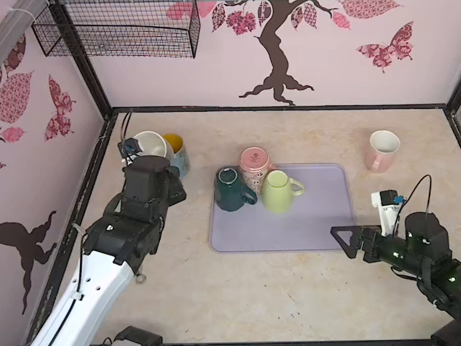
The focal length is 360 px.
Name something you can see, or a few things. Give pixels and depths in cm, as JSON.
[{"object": "pink patterned mug", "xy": [380, 154], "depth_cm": 98.7}, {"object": "dark green mug", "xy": [232, 193], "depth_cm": 94.4}, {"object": "black wire basket", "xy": [124, 17], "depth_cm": 96.4}, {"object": "pink round mug", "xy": [256, 163], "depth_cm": 96.0}, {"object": "lavender plastic tray", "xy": [325, 202], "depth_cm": 100.1}]
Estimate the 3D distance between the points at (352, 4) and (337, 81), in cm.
27.7
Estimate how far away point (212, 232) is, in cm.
95.3
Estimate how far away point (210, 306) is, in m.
0.85
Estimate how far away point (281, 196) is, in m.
0.95
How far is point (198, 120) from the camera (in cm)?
122.6
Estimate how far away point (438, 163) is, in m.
1.10
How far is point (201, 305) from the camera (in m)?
0.85
